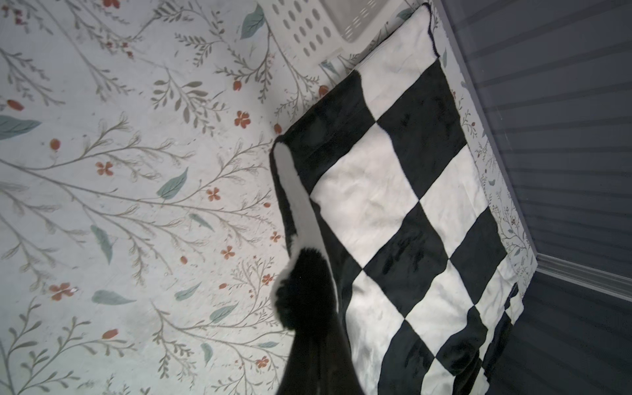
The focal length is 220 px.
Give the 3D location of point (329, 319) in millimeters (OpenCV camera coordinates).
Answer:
(5, 41, 78)

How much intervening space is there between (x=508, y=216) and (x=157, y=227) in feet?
2.204

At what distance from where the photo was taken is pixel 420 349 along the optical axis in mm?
414

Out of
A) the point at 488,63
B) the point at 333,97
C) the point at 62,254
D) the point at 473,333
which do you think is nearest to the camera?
the point at 62,254

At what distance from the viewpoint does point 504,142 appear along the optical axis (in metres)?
0.476

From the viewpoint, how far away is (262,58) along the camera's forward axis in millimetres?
231

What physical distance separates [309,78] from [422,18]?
0.201m

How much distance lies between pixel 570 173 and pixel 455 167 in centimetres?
26.2

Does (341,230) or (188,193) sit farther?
(341,230)

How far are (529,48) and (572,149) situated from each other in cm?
20.6

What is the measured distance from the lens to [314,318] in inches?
3.06

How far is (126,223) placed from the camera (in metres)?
0.199

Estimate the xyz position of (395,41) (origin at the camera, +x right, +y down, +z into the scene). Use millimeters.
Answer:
(108, -195, 297)

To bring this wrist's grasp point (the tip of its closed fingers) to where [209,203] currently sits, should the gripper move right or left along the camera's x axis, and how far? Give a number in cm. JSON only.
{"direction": "left", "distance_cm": 10.8}

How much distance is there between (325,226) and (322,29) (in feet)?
0.659

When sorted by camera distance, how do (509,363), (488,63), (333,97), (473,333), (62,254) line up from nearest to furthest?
(62,254) → (333,97) → (488,63) → (473,333) → (509,363)

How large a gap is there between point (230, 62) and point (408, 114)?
24.8cm

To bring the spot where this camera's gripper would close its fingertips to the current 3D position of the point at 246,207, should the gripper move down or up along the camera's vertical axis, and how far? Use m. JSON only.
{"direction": "up", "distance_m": 0.039}

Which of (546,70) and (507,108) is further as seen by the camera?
(507,108)

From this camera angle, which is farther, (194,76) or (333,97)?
(333,97)

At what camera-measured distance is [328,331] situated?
0.074 m

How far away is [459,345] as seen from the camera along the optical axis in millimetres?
458

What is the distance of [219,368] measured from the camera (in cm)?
25.4

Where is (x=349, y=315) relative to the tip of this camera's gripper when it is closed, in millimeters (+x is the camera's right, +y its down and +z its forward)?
(52, 116, 235)

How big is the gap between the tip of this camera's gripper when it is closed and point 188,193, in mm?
182

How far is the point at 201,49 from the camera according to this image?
0.207 metres

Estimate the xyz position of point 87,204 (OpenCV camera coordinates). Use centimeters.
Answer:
(-19.2, 0.6, 18.6)
